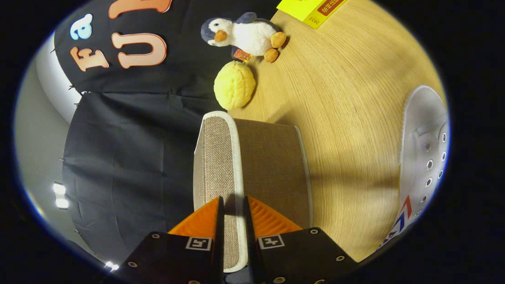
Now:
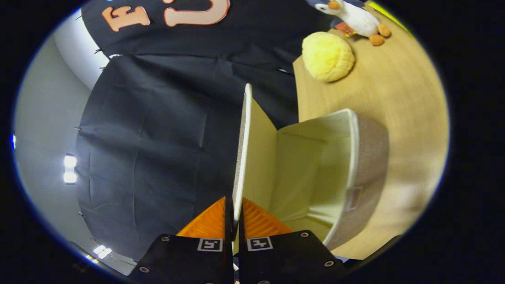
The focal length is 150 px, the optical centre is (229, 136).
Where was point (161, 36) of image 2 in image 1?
[120, 76]
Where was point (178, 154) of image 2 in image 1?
[144, 179]
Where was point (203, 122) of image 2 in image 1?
[161, 150]
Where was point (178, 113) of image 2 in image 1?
[141, 145]
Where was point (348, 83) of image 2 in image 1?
[252, 107]
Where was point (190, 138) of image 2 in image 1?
[152, 165]
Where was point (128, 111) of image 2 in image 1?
[102, 144]
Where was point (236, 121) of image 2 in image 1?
[188, 147]
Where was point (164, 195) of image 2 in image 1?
[139, 214]
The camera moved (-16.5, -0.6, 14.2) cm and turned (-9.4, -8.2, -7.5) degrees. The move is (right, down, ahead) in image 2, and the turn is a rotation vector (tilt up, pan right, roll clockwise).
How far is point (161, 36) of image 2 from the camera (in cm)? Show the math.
In image 1: (120, 76)
Lens distortion: too large to triangulate
Estimated depth ≈ 64.0 cm
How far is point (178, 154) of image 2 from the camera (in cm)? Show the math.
In image 1: (144, 179)
Lens distortion: too large to triangulate
Estimated depth ≈ 77.8 cm
